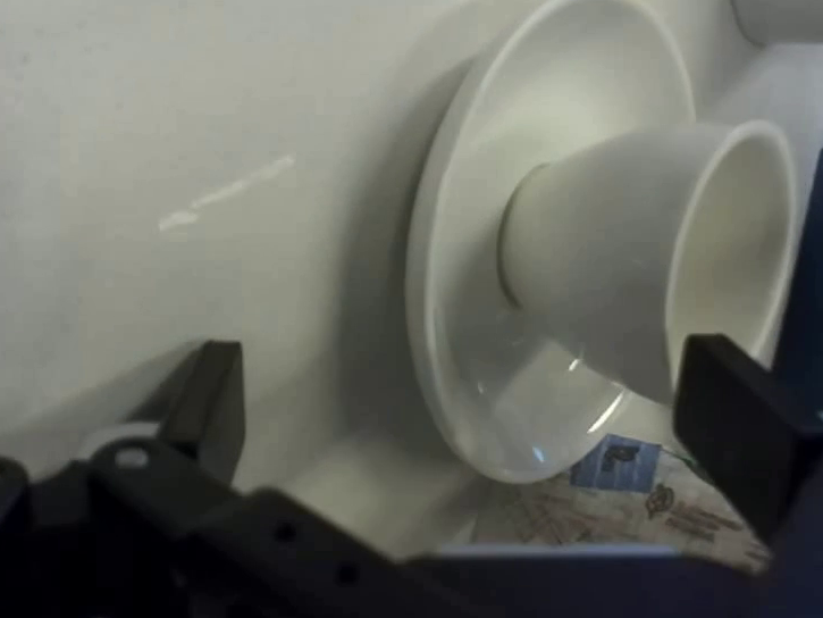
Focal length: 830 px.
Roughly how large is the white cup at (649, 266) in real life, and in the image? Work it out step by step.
Physical span ≈ 7.0 cm
Edges: (504, 281), (792, 252)
Apparent span = √((792 - 504)² + (281 - 252)²) = 289 px
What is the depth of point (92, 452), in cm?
12.8
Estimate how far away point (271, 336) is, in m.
0.17
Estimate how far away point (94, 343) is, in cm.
13.8
